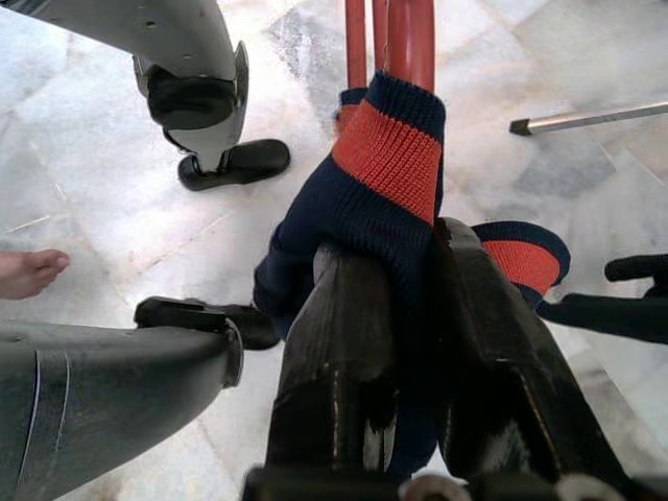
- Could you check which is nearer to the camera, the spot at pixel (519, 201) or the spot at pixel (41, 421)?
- The spot at pixel (41, 421).
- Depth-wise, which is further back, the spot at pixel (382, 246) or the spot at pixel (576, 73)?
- The spot at pixel (576, 73).
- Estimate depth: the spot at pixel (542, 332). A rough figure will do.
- Around 0.06 meters.
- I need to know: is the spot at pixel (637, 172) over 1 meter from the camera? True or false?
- False.
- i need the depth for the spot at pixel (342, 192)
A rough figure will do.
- Around 0.07 meters.
